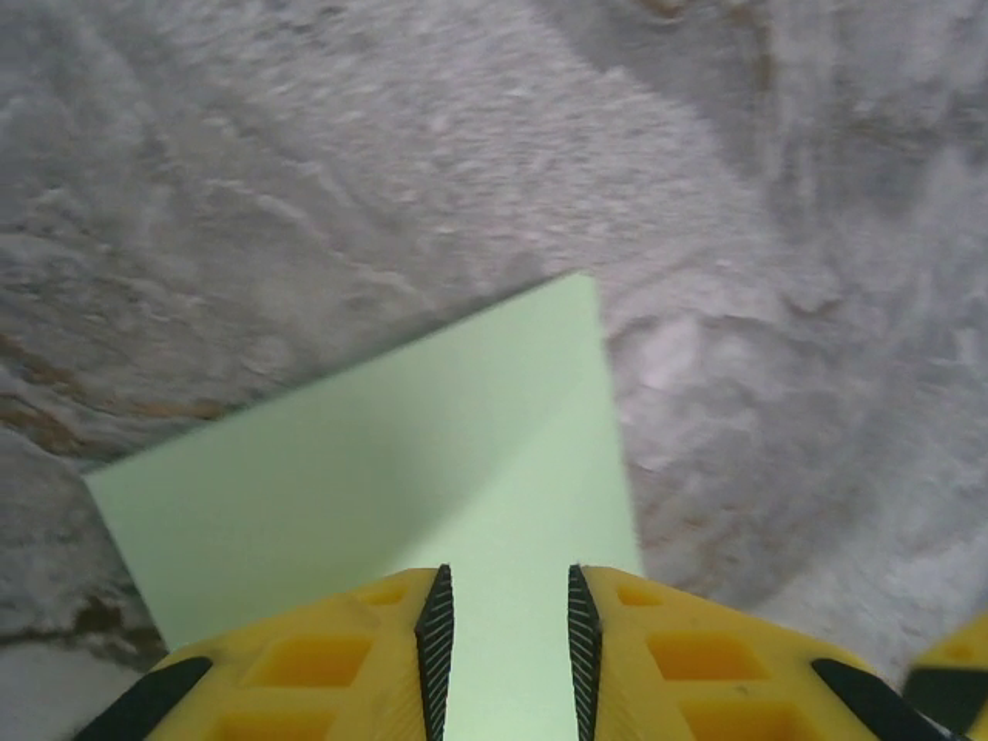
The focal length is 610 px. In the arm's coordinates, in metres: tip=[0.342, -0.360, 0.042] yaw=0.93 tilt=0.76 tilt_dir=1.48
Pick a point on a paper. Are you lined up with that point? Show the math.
Paper: pixel (386, 463)
Going straight down, the gripper lands at: (429, 554)
Error right in the image ~ -0.009 m
Error up in the image ~ 0.018 m
Image right, in the arm's axes = (cos(yaw), sin(yaw)) = (cos(0.93), sin(0.93)) = (0.598, 0.802)
Image up, in the arm's axes = (-sin(yaw), cos(yaw)) = (-0.802, 0.598)
Move = error right * image right + error up * image up = -0.009 * (0.598, 0.802) + 0.018 * (-0.802, 0.598) = (-0.020, 0.004) m
Target = tip + move = (0.342, -0.360) + (-0.020, 0.004) = (0.322, -0.356) m
Distance to move = sqrt((-0.020)**2 + 0.004**2) = 0.02040 m
Lined up (within 0.02 m)? 0.02040 >= 0.02, so no
